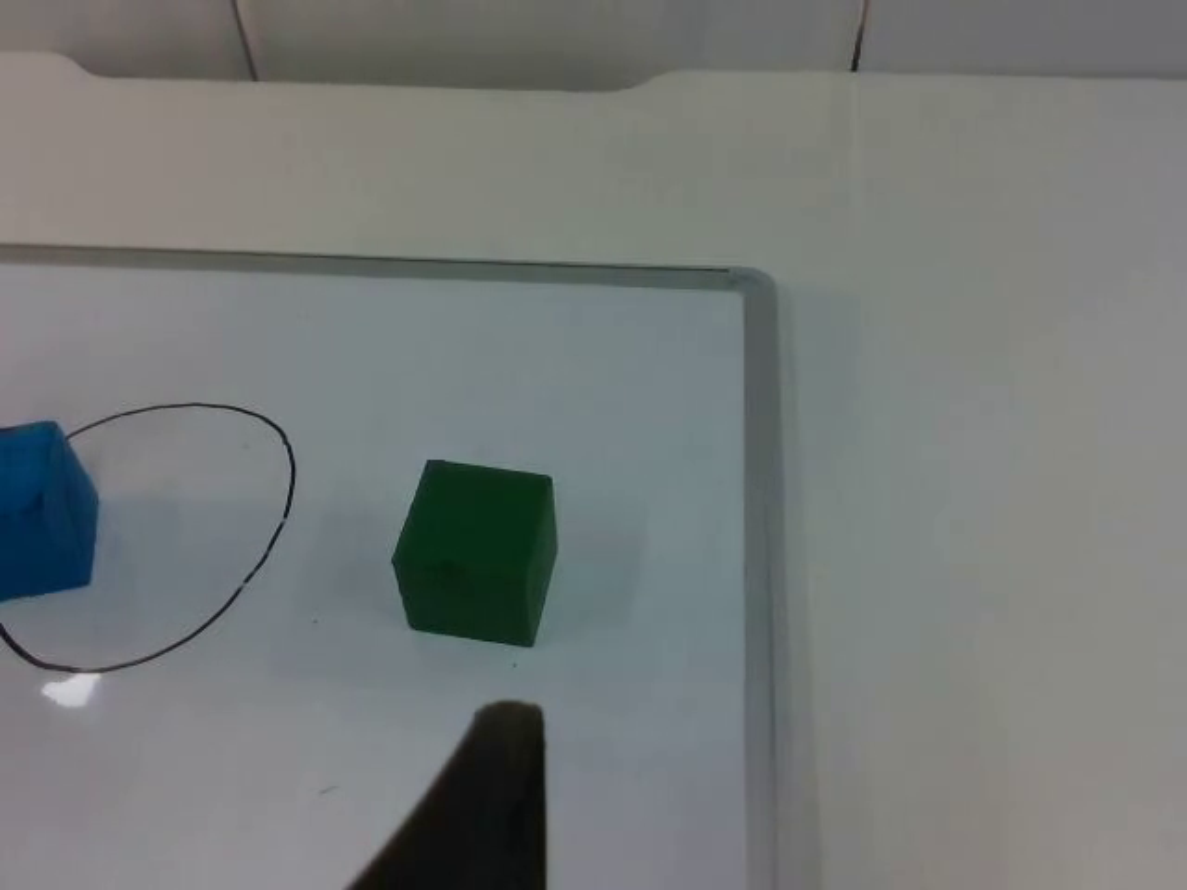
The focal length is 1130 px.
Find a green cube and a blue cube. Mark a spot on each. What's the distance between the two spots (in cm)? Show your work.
Green cube: pixel (475, 551), depth ≈ 39.8 cm
Blue cube: pixel (47, 492), depth ≈ 42.5 cm
Difference across the image ≈ 16.3 cm
Depth difference = 42.5 − 39.8 = 2.7 cm
Straight-line distance = √(difference across the image² + depth difference²) = √(16.3² + 2.7²) = 16.5 cm
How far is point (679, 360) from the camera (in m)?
0.53
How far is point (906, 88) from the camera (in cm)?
69.3
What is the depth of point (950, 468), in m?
0.49
